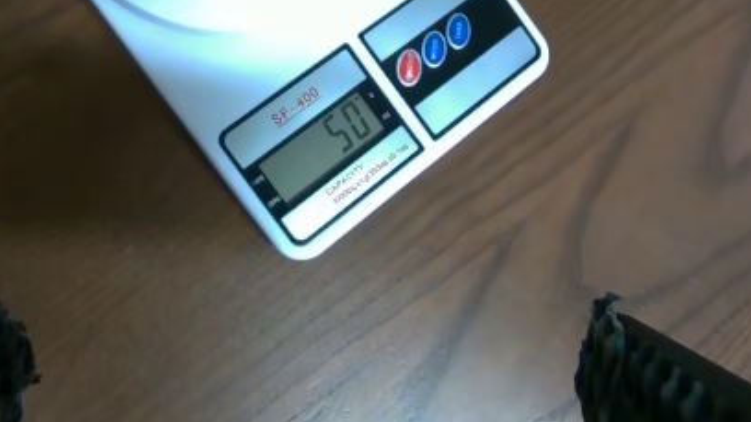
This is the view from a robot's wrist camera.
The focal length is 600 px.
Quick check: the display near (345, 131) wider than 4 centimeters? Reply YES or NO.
NO.
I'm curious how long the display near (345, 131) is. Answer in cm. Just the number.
5.2
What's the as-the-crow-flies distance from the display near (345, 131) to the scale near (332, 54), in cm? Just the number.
3.2
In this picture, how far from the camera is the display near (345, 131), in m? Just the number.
0.245
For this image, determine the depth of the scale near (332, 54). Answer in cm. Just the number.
24.7
